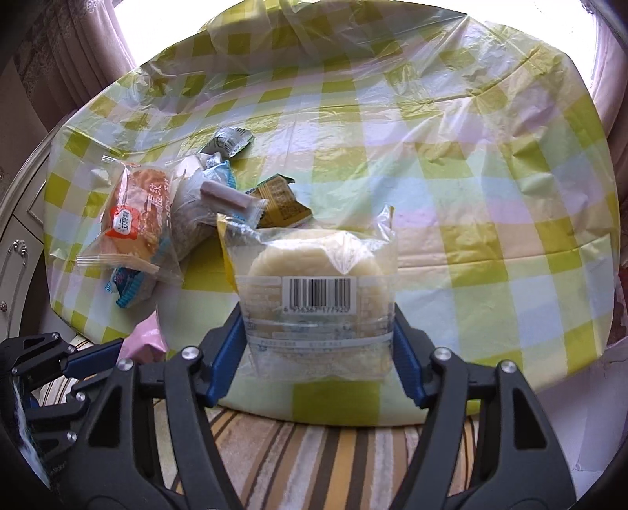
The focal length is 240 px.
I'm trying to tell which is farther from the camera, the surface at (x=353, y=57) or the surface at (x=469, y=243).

surface at (x=353, y=57)

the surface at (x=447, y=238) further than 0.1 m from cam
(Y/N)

Y

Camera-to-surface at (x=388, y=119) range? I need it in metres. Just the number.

0.269

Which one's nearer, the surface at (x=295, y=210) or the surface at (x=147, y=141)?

surface at (x=295, y=210)

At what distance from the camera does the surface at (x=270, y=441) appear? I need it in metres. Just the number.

0.111

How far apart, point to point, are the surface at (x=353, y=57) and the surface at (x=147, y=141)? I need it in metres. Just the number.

0.460

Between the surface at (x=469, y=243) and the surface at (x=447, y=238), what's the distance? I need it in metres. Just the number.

0.020

